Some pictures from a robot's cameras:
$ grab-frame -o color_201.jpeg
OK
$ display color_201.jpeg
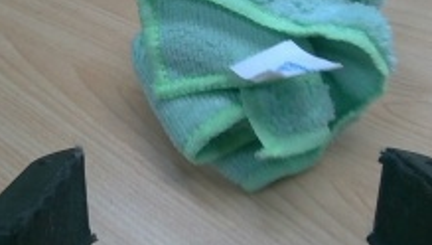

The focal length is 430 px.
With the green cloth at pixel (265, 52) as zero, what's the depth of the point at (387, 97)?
2.1 inches
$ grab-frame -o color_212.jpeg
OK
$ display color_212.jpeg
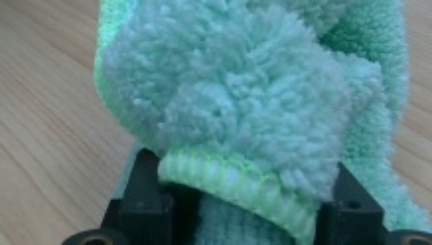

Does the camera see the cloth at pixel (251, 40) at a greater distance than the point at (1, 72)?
no
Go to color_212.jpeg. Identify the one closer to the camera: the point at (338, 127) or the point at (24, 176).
the point at (338, 127)
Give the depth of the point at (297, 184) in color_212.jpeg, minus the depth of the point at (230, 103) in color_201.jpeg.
-3.2 inches
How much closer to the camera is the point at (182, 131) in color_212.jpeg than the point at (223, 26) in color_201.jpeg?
3.0 inches
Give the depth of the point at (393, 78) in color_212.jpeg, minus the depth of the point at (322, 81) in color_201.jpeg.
-2.2 inches
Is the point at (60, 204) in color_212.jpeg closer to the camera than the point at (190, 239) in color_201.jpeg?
yes
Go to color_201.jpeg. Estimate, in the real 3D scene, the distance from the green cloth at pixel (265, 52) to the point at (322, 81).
1.0 inches
